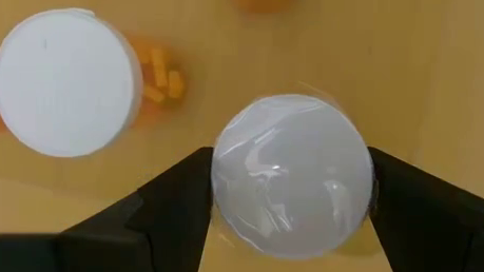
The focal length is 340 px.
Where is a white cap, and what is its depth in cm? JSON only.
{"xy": [66, 71], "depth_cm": 10.0}
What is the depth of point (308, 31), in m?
0.162
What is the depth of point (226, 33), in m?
0.164
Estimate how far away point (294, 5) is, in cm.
16.1
